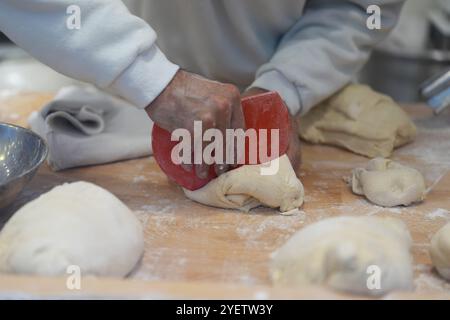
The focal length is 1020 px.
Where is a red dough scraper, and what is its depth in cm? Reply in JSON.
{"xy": [254, 119], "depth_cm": 120.1}
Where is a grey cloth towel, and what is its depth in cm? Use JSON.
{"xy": [91, 128], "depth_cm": 135.2}
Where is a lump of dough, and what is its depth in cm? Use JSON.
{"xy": [347, 256], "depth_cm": 96.1}
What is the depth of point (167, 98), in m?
1.141
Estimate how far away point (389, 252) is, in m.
0.992
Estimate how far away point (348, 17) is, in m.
1.382
